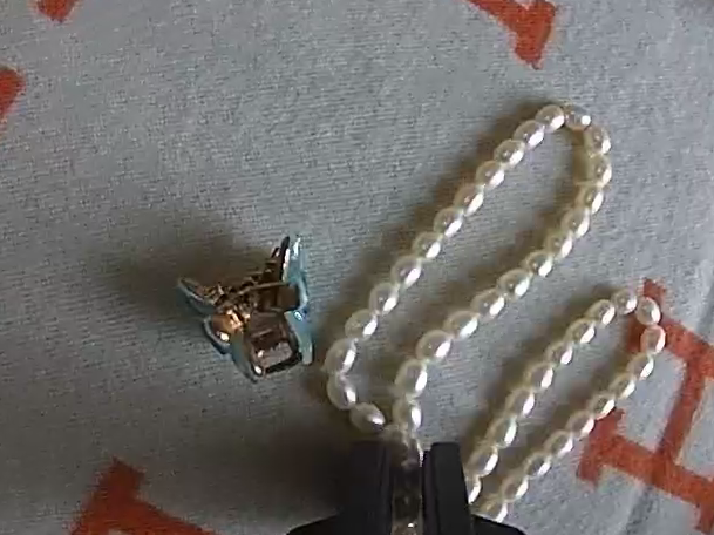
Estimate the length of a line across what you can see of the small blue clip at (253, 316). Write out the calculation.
Actual size ≈ 1.7 cm
Edges: (206, 336), (309, 295)
Size in the image = √((309 − 206)² + (336 − 295)²) = 111 px
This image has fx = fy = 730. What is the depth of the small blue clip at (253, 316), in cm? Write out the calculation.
Depth = focal length × actual size ÷ size in the image = 730 × 1.7 ÷ 111 = 11.2 cm
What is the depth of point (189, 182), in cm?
12.0
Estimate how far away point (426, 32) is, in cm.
13.8
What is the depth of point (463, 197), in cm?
13.7
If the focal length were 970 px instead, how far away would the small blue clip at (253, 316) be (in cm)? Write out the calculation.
Depth = focal length × actual size ÷ size in the image = 970 × 1.7 ÷ 111 = 14.9 cm
